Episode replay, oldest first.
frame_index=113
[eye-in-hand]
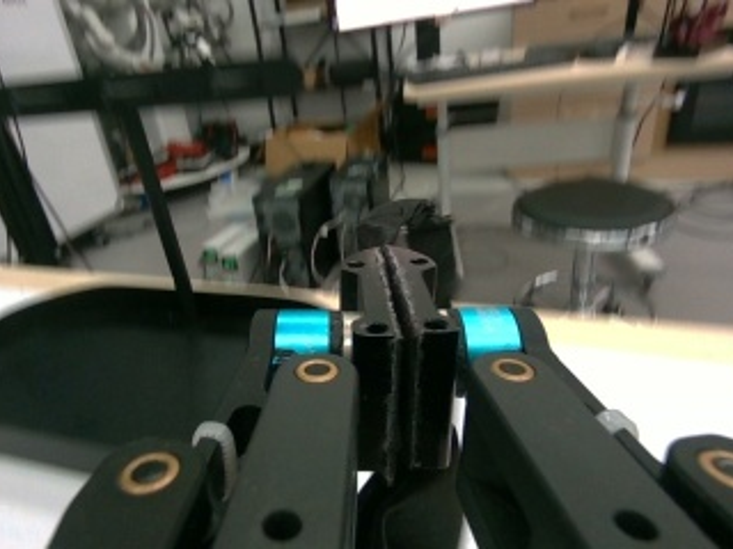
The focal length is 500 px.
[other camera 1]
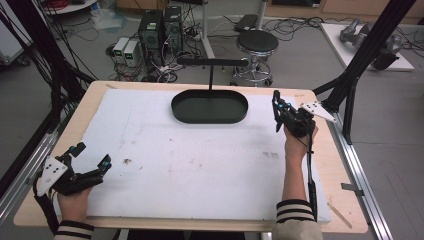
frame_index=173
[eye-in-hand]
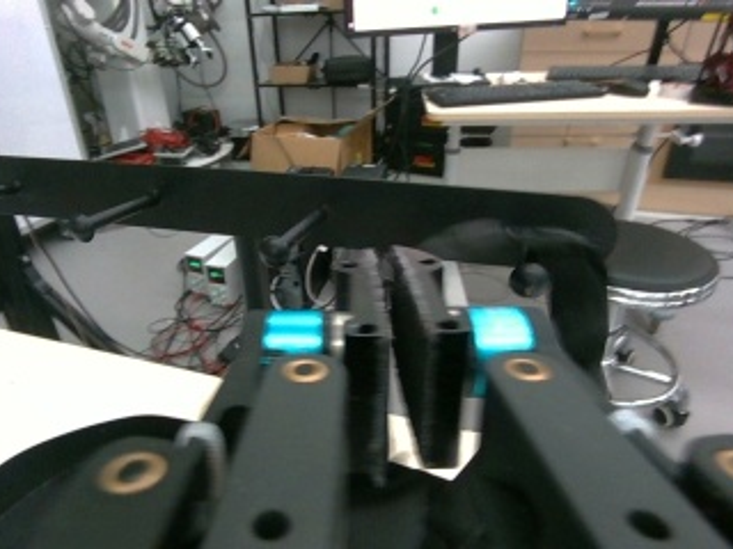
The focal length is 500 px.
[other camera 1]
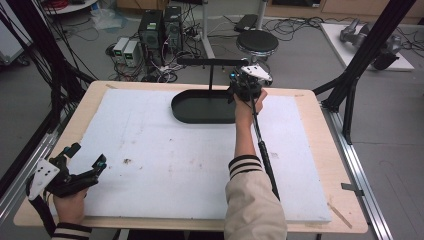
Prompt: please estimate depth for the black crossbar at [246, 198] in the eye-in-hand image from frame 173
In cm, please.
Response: It's 17.2 cm away.

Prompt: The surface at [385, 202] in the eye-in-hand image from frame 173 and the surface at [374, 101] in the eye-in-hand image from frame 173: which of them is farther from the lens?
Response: The surface at [374, 101] in the eye-in-hand image from frame 173 is further.

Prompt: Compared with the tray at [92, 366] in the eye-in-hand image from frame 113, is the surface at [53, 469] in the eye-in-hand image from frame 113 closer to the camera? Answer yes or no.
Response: yes

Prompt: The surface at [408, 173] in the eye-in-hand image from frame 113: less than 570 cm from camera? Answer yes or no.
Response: yes

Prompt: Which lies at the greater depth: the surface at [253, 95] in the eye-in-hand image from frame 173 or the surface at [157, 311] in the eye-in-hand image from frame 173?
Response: The surface at [253, 95] in the eye-in-hand image from frame 173 is farther.

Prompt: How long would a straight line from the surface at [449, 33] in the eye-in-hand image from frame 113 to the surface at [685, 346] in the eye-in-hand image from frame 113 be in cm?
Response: They're about 280.3 cm apart.

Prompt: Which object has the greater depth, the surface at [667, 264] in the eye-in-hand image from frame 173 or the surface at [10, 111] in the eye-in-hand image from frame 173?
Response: My answer is the surface at [10, 111] in the eye-in-hand image from frame 173.

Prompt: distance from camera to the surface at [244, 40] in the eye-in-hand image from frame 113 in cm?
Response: 308.5 cm.

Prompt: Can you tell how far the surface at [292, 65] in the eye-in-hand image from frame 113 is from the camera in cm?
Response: I'd estimate 24.9 cm.

